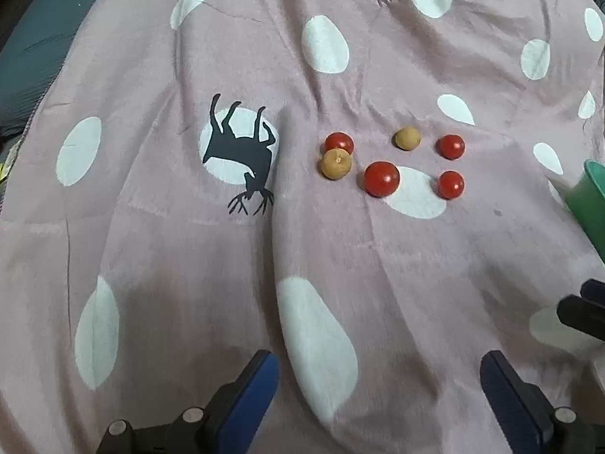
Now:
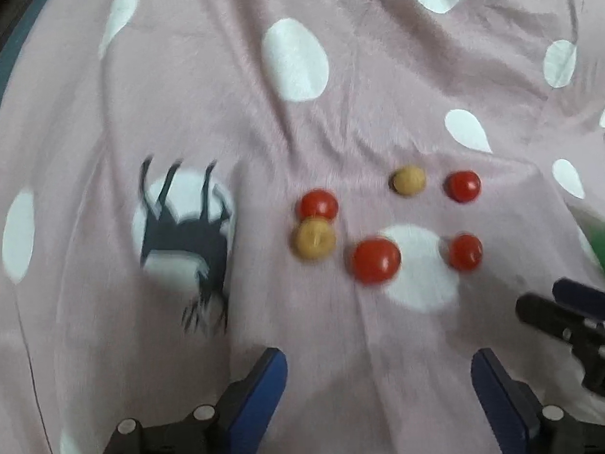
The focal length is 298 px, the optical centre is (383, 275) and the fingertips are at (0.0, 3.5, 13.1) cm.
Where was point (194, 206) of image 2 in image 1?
[248, 131]
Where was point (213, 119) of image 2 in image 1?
[265, 77]
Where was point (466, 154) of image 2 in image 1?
[453, 124]
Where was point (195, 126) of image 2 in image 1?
[253, 79]
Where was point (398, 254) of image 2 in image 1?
[398, 175]
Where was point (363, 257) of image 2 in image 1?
[371, 173]
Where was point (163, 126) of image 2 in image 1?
[229, 76]
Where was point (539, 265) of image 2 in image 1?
[514, 206]
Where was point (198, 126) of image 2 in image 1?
[254, 80]
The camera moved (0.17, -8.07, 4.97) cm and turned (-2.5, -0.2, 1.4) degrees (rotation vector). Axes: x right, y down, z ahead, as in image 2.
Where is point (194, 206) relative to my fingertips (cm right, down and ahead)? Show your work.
Same point in image 1: (248, 131)
Lens distortion: too large to triangulate
Depth by eye ≈ 14.8 cm
Right of the camera ≈ -11.2 cm
Down from the camera ≈ -4.1 cm
Offset = (right, down, depth) - fingertips = (-11.2, -4.1, 14.8) - (0.0, 3.5, 13.1) = (-11.2, -7.6, 1.7) cm
Between the fingers? no
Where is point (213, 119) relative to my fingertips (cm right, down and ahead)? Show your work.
Same point in image 1: (265, 77)
Lens distortion: too large to triangulate
Depth by eye ≈ 14.7 cm
Right of the camera ≈ -10.8 cm
Down from the camera ≈ -9.9 cm
Offset = (right, down, depth) - fingertips = (-10.8, -9.9, 14.7) - (0.0, 3.5, 13.1) = (-10.8, -13.4, 1.6) cm
Between the fingers? no
